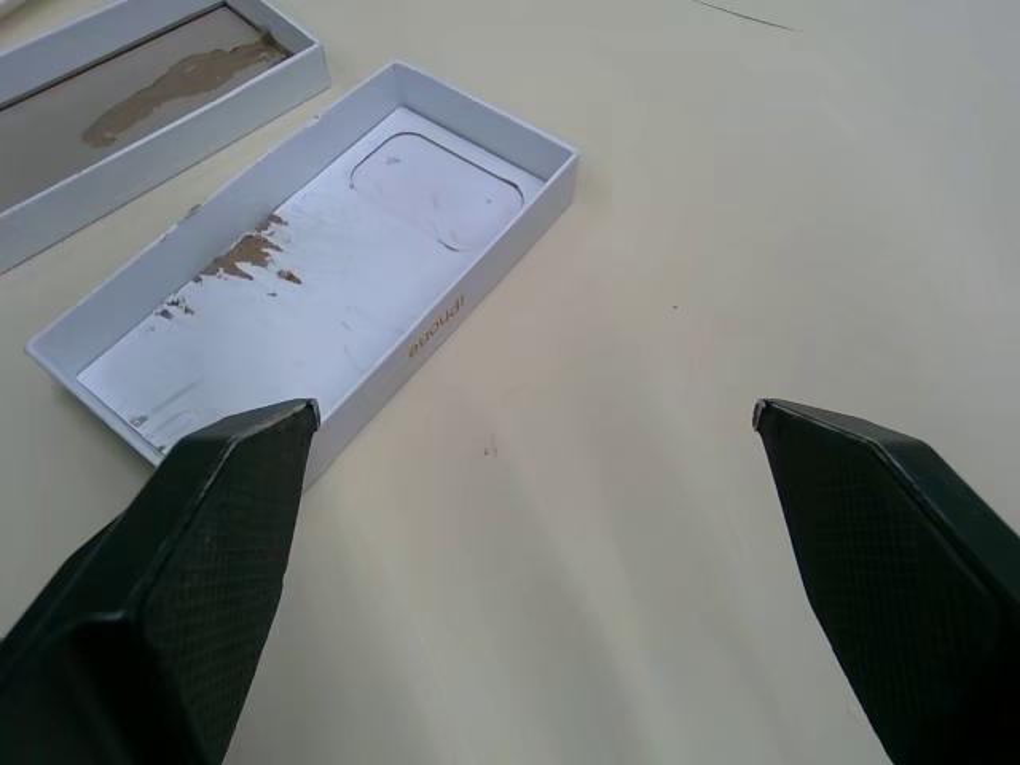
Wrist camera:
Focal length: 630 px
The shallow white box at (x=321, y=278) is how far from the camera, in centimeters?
23.2

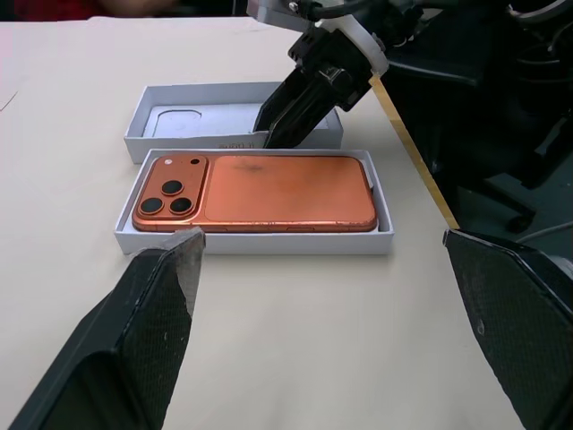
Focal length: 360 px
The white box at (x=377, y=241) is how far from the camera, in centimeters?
22.0

